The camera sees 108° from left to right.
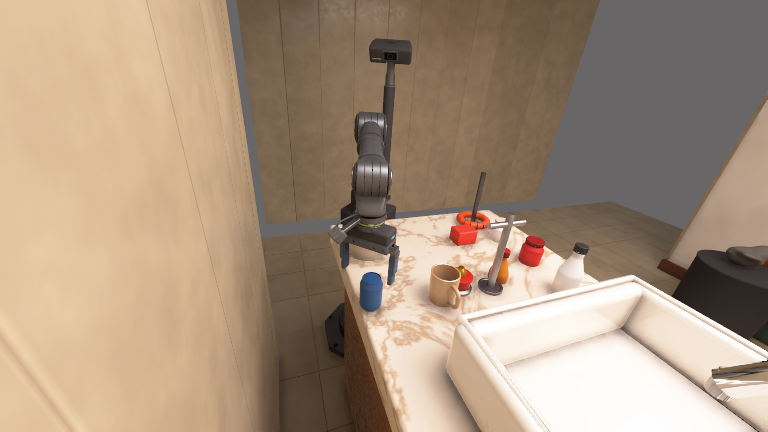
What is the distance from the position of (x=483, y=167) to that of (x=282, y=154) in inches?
92.80

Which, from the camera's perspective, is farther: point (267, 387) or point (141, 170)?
point (267, 387)

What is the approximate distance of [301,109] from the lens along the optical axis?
2545 mm

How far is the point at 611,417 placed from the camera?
498mm

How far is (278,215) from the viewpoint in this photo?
9.540 feet

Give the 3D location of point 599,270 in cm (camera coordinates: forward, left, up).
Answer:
(254.2, -195.0, -49.3)

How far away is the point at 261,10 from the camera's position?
2154mm

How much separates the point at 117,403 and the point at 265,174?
107.12 inches

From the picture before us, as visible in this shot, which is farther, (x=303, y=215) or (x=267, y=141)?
(x=303, y=215)

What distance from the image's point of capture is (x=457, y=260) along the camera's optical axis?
36.46 inches

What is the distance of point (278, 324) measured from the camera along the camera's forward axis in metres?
1.77

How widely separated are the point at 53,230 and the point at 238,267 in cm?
54.8

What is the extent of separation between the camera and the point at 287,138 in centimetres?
261.3

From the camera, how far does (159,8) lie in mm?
334

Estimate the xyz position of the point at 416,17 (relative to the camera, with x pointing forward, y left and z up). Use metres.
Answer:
(2.524, -0.292, 1.783)

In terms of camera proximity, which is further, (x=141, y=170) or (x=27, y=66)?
(x=141, y=170)

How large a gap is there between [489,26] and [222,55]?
290.7cm

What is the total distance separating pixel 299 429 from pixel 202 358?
1184 millimetres

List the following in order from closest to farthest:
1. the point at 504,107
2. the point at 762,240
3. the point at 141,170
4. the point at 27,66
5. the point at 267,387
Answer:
the point at 27,66 < the point at 141,170 < the point at 267,387 < the point at 762,240 < the point at 504,107

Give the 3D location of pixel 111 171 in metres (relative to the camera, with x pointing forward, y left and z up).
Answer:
(0.212, 0.206, 0.034)

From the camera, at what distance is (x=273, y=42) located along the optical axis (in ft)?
7.43

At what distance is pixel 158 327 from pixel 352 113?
2.68m

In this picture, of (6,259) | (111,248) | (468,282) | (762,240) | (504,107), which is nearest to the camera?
(6,259)
